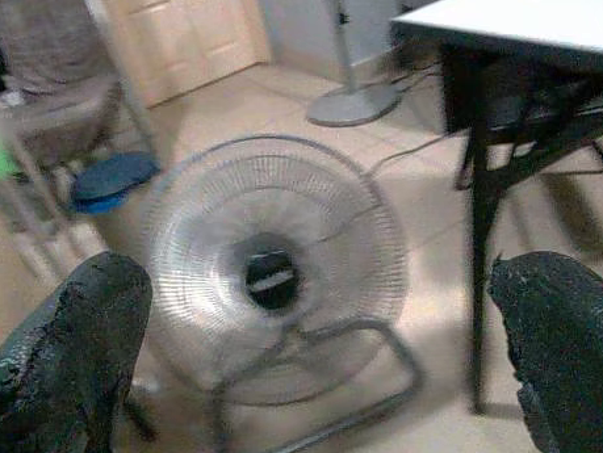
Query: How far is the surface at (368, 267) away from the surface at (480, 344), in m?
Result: roughly 0.201 m
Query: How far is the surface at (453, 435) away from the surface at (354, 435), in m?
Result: roughly 0.163 m
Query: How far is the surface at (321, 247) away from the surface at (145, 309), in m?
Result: roughly 0.738 m
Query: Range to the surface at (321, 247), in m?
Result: roughly 0.835 m
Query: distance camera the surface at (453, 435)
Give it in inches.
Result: roughly 34.8 in
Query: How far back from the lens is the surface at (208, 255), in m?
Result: roughly 0.834 m
